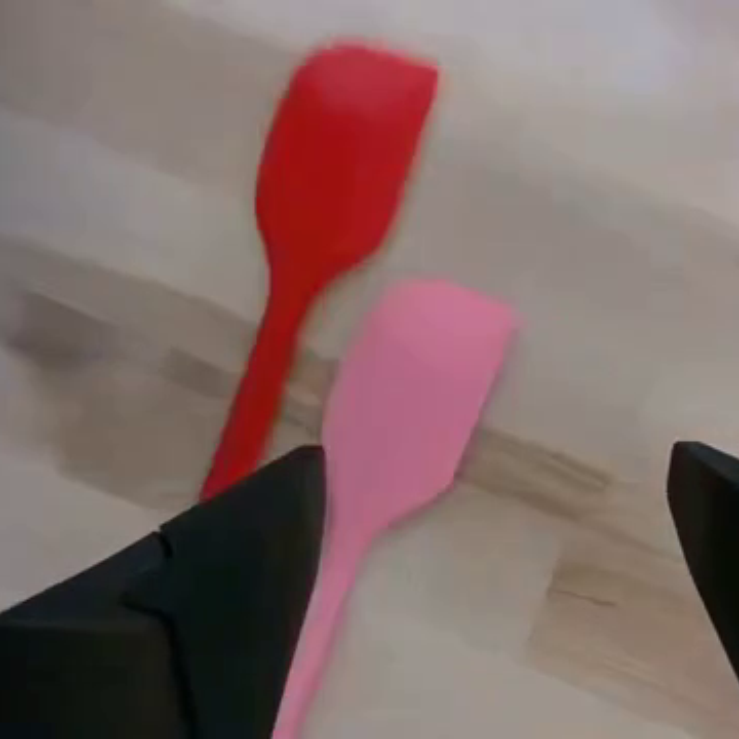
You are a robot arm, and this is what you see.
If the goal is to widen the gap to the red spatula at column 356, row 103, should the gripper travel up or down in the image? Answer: down
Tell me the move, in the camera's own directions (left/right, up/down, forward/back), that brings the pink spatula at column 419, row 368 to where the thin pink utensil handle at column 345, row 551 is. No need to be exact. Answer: 1 inch left, then 2 inches down, then 0 inches back
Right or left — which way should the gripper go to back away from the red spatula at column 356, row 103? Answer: right
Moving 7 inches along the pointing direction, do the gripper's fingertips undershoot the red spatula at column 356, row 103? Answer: no
